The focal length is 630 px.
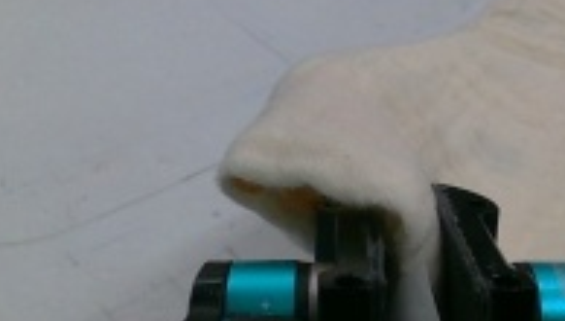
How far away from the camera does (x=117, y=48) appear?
0.267 metres

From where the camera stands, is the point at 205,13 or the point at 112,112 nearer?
the point at 112,112

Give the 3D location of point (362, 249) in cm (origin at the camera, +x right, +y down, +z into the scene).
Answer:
(1.1, 1.2, 8.6)

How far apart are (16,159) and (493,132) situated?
0.488ft

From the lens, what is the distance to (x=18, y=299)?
17.0 centimetres

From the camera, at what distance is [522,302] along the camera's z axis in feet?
0.245

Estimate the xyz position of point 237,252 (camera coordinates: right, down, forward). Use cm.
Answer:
(-1.3, 2.8, 19.0)

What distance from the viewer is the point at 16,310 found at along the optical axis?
0.168m

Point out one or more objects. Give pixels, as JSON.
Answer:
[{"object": "cloth", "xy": [537, 106]}]

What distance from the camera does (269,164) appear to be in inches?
4.28

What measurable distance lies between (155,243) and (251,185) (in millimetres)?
84

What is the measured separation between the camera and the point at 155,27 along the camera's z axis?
0.925 ft

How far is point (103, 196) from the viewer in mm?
202

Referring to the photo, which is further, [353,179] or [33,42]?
[33,42]

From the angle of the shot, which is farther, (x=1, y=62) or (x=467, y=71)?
(x=1, y=62)

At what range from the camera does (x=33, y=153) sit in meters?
0.214

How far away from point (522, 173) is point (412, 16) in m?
0.176

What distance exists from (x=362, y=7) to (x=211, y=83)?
0.104 meters
